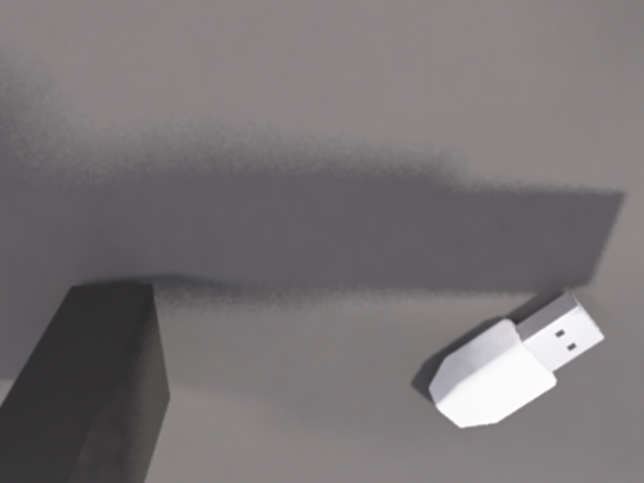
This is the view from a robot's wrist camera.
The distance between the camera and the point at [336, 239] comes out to 130mm.
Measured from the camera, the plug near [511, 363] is 145mm away.
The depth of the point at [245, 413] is 151mm.
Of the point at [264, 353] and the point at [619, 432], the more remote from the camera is the point at [619, 432].
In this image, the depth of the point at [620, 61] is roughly 120mm.
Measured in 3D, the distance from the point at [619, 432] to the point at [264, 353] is 91mm.
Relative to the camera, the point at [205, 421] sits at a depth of 150mm.
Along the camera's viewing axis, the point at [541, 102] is 121mm out.
